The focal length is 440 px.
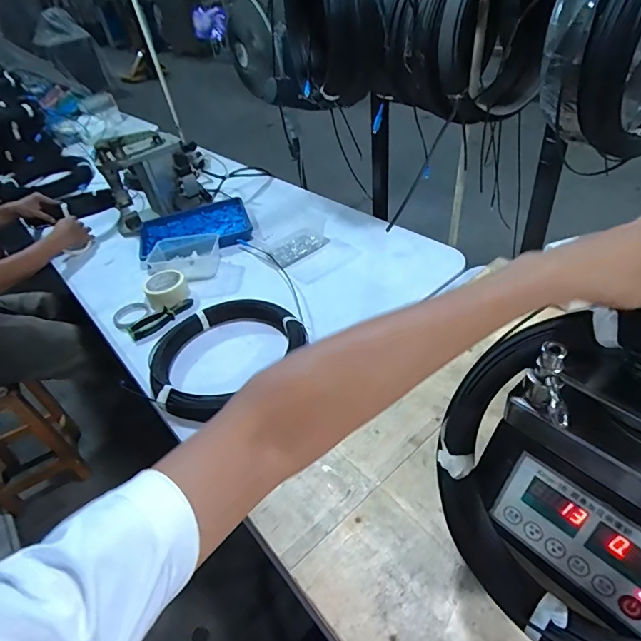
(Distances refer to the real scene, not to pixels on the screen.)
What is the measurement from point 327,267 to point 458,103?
483mm

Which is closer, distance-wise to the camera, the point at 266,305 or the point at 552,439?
the point at 552,439

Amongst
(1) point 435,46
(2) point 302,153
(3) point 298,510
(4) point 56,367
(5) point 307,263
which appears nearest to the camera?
(3) point 298,510

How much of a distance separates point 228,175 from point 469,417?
1.289m

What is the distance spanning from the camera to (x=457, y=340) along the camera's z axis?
33.1 centimetres

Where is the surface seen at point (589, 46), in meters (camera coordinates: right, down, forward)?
(0.360, -0.368, 0.583)

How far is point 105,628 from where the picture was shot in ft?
0.651

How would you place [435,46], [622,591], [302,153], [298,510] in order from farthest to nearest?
[302,153]
[435,46]
[298,510]
[622,591]

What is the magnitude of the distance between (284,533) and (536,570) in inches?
12.26

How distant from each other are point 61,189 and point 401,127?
139.2 cm

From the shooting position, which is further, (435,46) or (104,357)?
(104,357)

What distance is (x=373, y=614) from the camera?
1.660 feet

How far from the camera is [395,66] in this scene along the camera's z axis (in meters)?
0.835

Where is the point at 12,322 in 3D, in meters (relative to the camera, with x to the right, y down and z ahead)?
(-0.885, 0.007, 1.251)

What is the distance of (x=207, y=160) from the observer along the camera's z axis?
1.437 m

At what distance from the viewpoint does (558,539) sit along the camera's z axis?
16.38 inches

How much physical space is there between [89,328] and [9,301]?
39.5 centimetres

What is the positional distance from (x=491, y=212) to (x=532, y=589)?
1285 mm

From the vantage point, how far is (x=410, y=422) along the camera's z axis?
684mm

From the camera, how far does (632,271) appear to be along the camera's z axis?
315mm

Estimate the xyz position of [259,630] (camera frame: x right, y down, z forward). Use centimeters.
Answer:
(-16.9, 85.7, 120.3)

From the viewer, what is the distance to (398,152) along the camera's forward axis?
1.179m

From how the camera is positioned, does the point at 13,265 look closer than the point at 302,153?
Yes
